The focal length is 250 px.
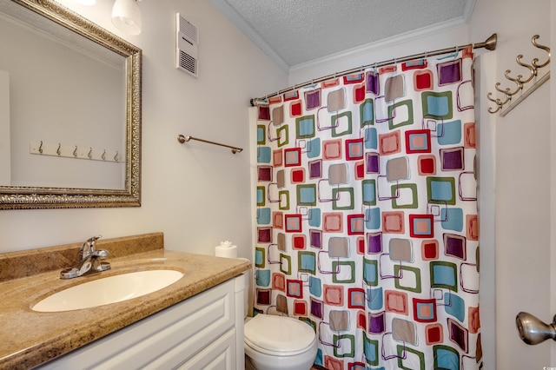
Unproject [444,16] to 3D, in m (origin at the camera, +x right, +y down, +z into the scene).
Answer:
(1.22, -1.24, 1.85)

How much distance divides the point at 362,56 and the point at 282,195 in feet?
4.86

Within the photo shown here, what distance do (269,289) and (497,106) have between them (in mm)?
1792

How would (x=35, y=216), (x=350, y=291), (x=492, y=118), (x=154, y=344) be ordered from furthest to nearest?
(x=350, y=291), (x=492, y=118), (x=35, y=216), (x=154, y=344)

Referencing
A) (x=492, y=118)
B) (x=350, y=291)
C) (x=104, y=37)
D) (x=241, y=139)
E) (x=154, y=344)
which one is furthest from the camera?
(x=241, y=139)

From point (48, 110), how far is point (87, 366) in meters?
0.90

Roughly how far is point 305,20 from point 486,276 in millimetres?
1995

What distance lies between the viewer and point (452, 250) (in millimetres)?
1354

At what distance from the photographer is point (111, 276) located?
36.9 inches

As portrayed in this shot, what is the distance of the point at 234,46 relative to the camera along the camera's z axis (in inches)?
73.2

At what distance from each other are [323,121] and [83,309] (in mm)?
1538

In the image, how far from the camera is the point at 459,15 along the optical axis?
1.84 m

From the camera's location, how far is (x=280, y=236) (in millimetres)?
1892

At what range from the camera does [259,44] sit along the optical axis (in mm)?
2111

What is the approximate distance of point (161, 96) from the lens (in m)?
1.34

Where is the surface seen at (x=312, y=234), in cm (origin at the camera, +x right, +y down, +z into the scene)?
(24, 34, 174)

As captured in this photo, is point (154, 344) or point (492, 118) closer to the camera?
point (154, 344)

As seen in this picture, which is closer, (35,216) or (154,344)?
(154,344)

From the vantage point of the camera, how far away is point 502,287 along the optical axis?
1.21 metres

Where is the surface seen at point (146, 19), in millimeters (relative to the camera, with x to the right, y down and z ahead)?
(-669, -841, 1282)

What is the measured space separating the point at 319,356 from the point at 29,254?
167 cm

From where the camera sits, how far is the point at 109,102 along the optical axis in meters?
1.13

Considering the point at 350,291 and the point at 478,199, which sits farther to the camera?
the point at 350,291
